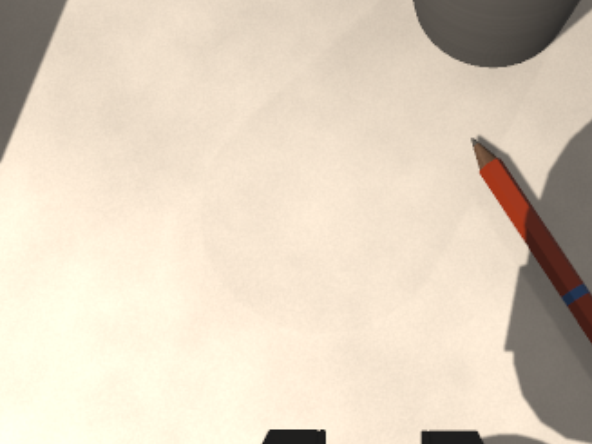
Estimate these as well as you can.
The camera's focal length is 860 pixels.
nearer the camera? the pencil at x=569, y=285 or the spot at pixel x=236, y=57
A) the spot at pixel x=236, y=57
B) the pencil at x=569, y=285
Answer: B
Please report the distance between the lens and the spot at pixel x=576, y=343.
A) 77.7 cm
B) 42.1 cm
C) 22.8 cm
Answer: C
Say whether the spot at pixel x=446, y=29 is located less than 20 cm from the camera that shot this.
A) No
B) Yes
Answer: A
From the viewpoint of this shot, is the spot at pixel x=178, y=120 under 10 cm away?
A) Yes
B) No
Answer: B
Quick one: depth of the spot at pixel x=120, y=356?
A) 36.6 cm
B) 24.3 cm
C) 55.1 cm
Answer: B
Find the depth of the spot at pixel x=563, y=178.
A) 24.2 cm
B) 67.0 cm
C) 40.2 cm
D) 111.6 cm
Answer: A
